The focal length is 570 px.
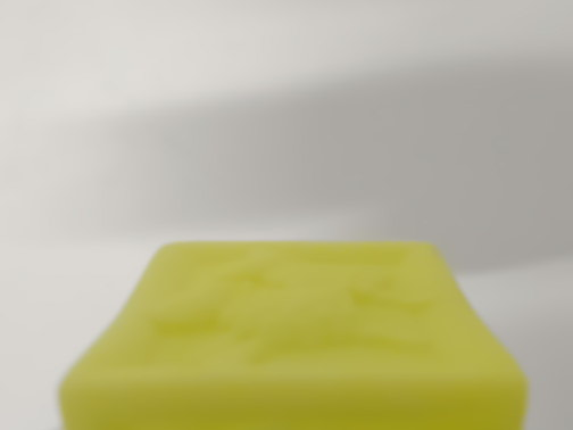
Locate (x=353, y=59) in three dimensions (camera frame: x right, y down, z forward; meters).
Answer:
(0.022, -0.051, 0.193)

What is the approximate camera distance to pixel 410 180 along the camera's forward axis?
203 mm

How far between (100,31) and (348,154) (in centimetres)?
9.1

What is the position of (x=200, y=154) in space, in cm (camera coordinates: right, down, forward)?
(-3.0, -2.1, 20.2)

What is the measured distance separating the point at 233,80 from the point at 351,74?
0.040m

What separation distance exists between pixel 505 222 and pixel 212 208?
0.105 metres

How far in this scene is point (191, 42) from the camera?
0.634 feet

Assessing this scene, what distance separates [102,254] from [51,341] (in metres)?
0.042

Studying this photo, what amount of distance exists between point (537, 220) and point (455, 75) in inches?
2.36

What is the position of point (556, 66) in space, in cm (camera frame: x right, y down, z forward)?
(9.0, -4.9, 19.2)

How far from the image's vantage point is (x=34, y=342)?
0.222 metres

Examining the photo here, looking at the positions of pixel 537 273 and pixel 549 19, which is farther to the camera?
pixel 537 273

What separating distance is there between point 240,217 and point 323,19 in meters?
0.072

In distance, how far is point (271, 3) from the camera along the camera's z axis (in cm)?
19.0

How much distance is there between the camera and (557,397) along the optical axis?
0.224m

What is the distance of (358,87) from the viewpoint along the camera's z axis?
195 mm

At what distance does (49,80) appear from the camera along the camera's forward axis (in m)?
0.197

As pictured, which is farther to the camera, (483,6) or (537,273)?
(537,273)

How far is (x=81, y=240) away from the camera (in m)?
0.211

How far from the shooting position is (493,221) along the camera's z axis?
20.6 cm
